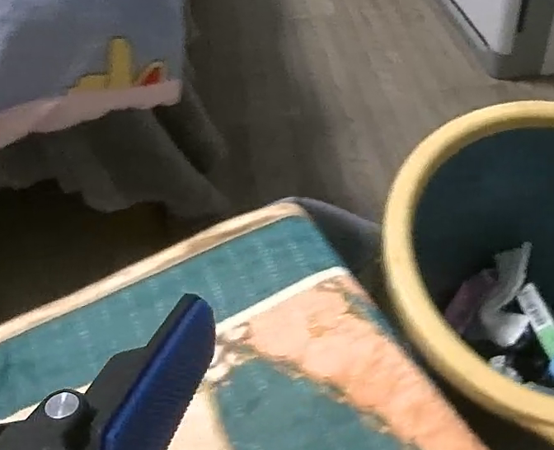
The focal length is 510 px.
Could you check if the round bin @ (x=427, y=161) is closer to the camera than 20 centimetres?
no
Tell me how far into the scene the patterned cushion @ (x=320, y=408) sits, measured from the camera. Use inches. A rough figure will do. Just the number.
11
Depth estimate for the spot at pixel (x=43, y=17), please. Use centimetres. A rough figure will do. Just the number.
33
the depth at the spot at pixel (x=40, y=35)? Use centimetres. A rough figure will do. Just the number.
33
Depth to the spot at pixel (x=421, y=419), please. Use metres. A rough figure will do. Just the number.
0.25
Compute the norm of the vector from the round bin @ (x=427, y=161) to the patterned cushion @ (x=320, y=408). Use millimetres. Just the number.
175
